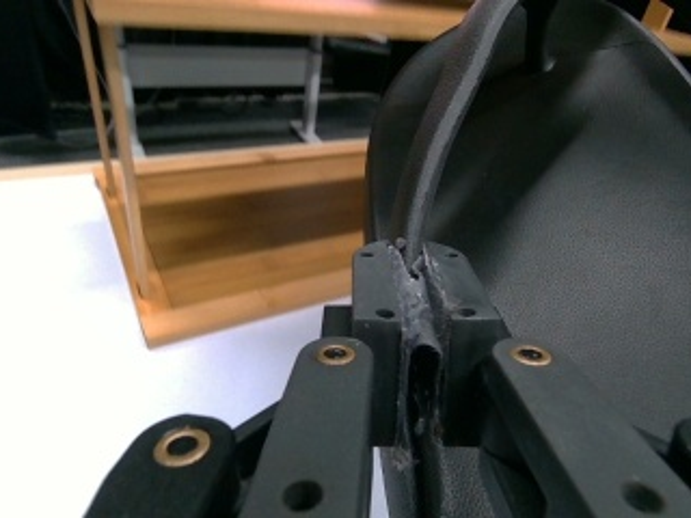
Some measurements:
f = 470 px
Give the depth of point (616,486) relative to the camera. 5.0 cm
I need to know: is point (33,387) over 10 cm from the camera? yes
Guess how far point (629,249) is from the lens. 18.6 cm
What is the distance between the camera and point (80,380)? 26.5 cm
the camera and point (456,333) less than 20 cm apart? yes
